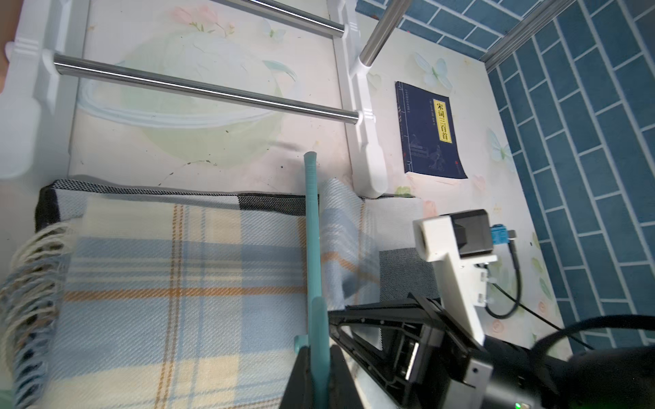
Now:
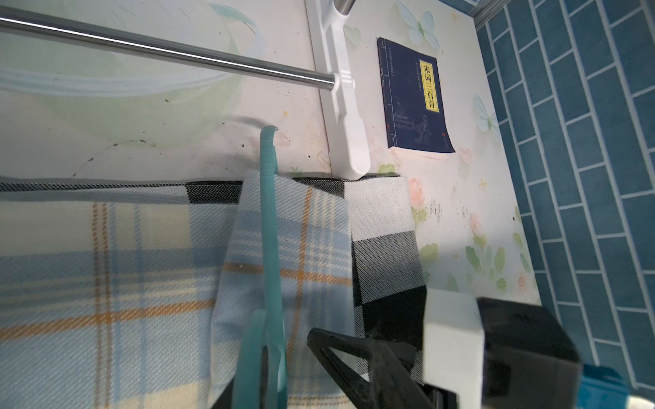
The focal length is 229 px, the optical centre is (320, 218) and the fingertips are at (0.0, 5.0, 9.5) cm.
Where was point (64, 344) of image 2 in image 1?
[147, 309]
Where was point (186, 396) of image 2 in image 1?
[229, 365]
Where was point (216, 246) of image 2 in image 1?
[259, 244]
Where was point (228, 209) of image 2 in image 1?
[270, 215]
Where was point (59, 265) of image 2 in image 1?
[149, 248]
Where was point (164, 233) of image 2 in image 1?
[221, 231]
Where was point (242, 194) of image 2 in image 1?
[280, 205]
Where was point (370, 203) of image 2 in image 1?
[388, 219]
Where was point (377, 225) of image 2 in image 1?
[394, 239]
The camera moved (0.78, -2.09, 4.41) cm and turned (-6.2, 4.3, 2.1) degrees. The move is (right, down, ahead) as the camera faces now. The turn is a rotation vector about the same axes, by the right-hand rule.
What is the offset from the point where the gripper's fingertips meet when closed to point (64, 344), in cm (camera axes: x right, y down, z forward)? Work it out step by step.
Same point in image 1: (147, 309)
Lens distortion: small
With the camera's turn undone = (147, 309) rotated by (6.2, -4.3, -2.1) degrees = (129, 293)
Parallax in x = 129 − 64 = 65 px
Pixels from centre = 129 − 320 = -191 px
Depth = (focal length × move right − pixels from centre × move ahead) / parallax = (229 × 0.78 − (-191) × 4.41) / 65 = (178.62 − (-842.31)) / 65 = 1020.93 / 65 = 15.7 cm
Right of the camera ≈ -17.6 cm
Down from the camera ≈ 8.1 cm
From the fingertips = (right, down, depth) − fingertips = (-17.6, 8.1, 15.7) − (0.0, 5.0, 9.5) = (-17.6, 3.1, 6.2) cm
Between the fingers? no
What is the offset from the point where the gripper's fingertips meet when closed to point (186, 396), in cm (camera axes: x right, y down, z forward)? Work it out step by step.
Same point in image 1: (229, 365)
Lens distortion: small
With the camera's turn undone = (229, 365) rotated by (6.2, -4.3, -2.1) degrees = (220, 339)
Parallax in y = 339 − 396 = -57 px
Pixels from centre = 339 − 218 = 121 px
Depth = (focal length × move down − pixels from centre × move ahead) / parallax = (229 × (-2.09) − 121 × 4.41) / (-57) = (-478.61 − 533.61) / (-57) = -1012.22 / (-57) = 17.8 cm
Right of the camera ≈ -10.5 cm
Down from the camera ≈ 12.9 cm
From the fingertips = (right, down, depth) − fingertips = (-10.5, 12.9, 17.8) − (0.0, 5.0, 9.5) = (-10.5, 7.9, 8.3) cm
Between the fingers? no
